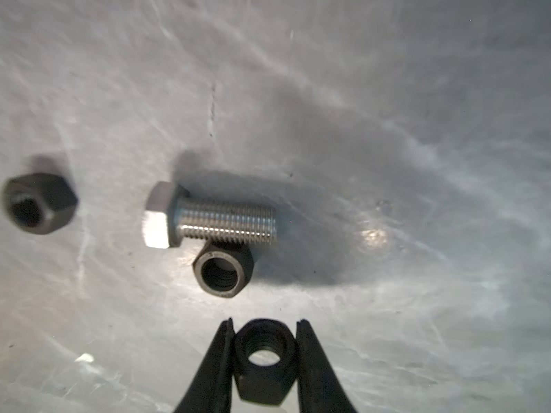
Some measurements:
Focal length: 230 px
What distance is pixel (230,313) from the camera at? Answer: 12.3 cm
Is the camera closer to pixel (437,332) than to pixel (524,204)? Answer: nope
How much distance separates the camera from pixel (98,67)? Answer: 8.8 cm
